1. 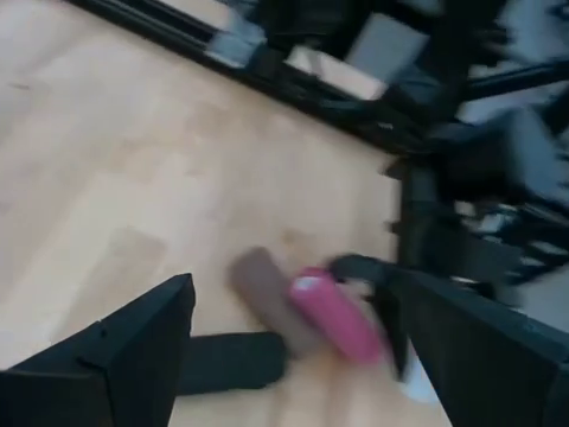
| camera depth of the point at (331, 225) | 46.2cm |
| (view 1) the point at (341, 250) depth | 44.7cm |
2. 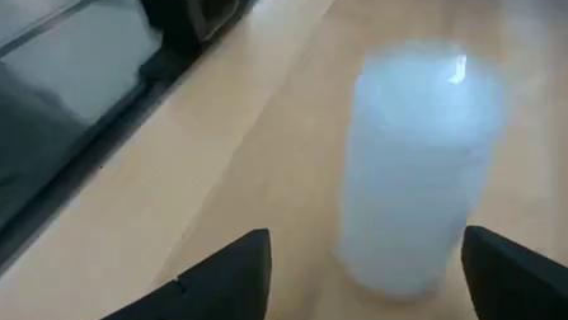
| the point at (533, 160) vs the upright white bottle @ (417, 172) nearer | The upright white bottle @ (417, 172) |
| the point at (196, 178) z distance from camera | 15.1cm |
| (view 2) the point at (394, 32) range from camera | 21.5cm |
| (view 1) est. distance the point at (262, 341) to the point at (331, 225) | 18.4cm |
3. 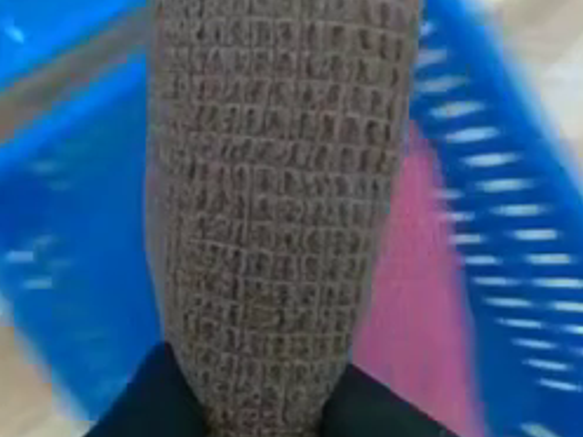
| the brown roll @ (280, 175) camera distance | 7.8cm |
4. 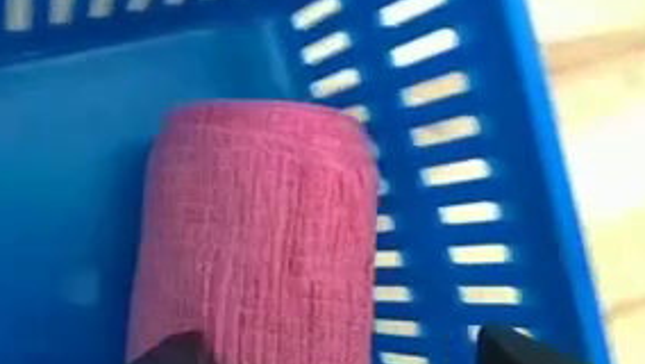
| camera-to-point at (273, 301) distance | 11.2cm |
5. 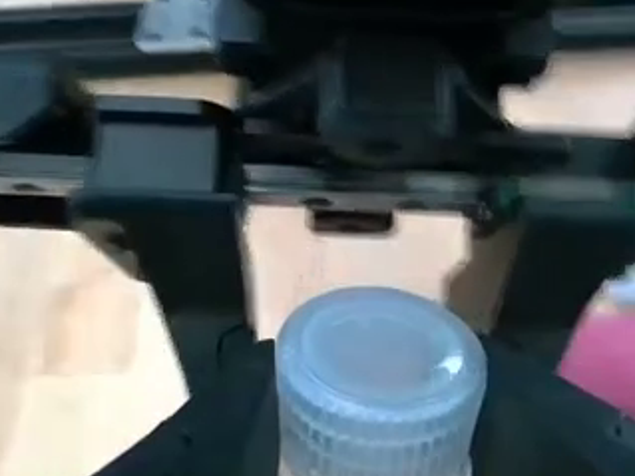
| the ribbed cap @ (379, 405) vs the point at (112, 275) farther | The point at (112, 275) |
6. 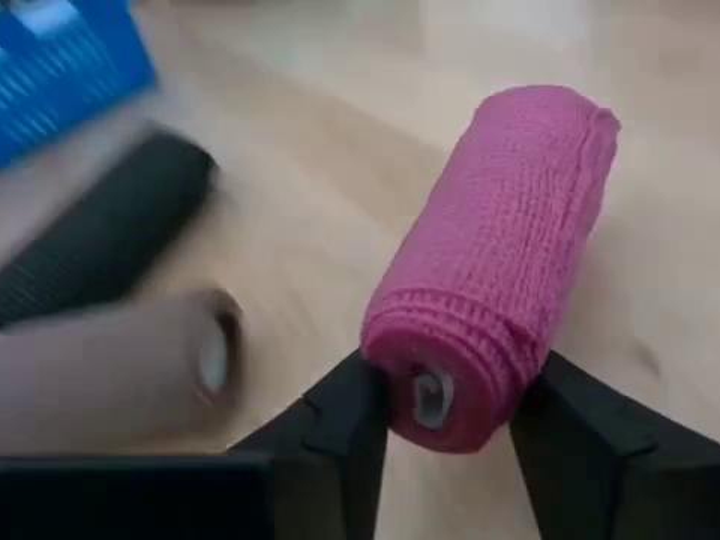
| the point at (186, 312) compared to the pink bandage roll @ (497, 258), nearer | The pink bandage roll @ (497, 258) |
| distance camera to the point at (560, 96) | 12.7cm |
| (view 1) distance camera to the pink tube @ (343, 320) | 34.0cm |
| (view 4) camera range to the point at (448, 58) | 12.2cm |
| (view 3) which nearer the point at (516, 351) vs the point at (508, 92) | The point at (508, 92) |
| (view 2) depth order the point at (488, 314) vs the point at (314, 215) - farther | The point at (314, 215) |
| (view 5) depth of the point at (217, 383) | 8.6cm |
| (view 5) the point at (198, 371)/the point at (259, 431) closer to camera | The point at (259, 431) |
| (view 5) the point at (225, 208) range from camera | 10.4cm |
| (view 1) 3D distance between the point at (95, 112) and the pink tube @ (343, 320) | 34.7cm |
